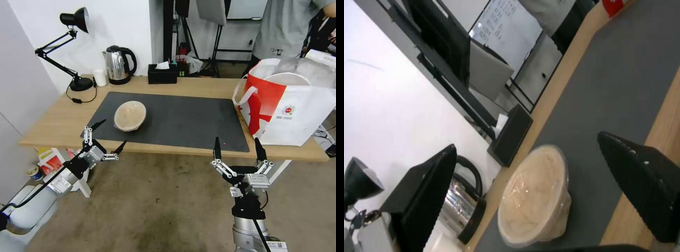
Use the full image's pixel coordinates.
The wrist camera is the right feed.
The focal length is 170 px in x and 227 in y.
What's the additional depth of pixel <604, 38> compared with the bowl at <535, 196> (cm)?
23.5 cm, approximately.
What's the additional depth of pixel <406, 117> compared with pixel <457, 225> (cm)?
9.7 cm, approximately.
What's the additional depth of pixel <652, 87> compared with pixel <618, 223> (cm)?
6.9 cm, approximately.
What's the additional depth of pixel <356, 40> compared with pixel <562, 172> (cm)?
42.7 cm, approximately.
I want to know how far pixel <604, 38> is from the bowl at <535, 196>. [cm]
About 48.5 cm apart.
